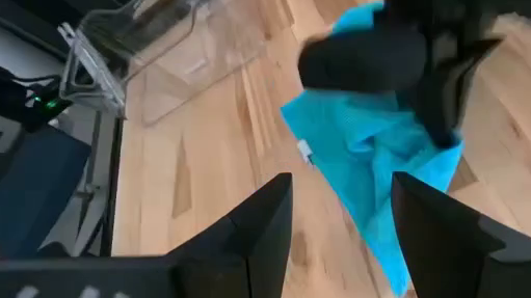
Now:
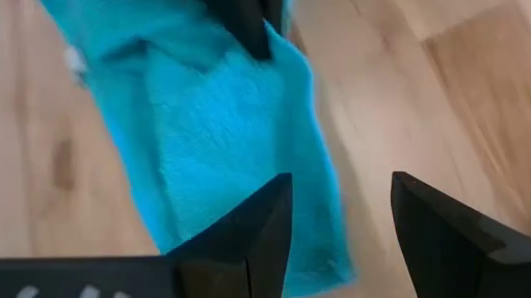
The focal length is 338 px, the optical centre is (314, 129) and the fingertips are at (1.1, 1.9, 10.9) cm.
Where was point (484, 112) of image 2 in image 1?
out of view
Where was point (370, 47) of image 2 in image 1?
[524, 178]
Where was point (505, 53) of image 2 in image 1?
out of view
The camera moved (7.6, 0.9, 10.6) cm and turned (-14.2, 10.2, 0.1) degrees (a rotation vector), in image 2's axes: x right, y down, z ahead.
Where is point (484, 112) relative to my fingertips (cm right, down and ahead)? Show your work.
In image 1: out of view, so can't triangulate
Depth by eye: about 12.4 cm
Right of the camera = (x - centre x) * depth / focal length = (484 - 314) * 12.4 / 338 = 6.2 cm
Down from the camera = (y - centre y) * depth / focal length = (112 - 129) * 12.4 / 338 = -0.6 cm
From the fingertips = (right, down, depth) - fingertips = (6.2, -0.6, 12.4) - (1.1, 1.9, 10.9) = (5.1, -2.5, 1.5) cm
Between the fingers? no
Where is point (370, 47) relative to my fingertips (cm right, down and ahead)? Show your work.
In image 1: (524, 178)
Lens distortion: small
Corrected for the turn = (524, 178) rotated by (14.2, -10.2, -0.1) degrees = (447, 93)
Parallax in x = 447 - 370 = 77 px
Pixels from centre = 447 - 314 = 133 px
Depth = (focal length * move right - pixels from centre * move ahead) / parallax = (338 * 7.6 - 133 * 10.6) / 77 = (2568.8 - 1409.8) / 77 = 1159 / 77 = 15.1 cm
Right of the camera = (x - centre x) * depth / focal length = (370 - 314) * 15.1 / 338 = 2.5 cm
Down from the camera = (y - centre y) * depth / focal length = (47 - 129) * 15.1 / 338 = -3.7 cm
From the fingertips = (right, down, depth) - fingertips = (2.5, -3.7, 15.1) - (1.1, 1.9, 10.9) = (1.4, -5.6, 4.2) cm
Between the fingers? no
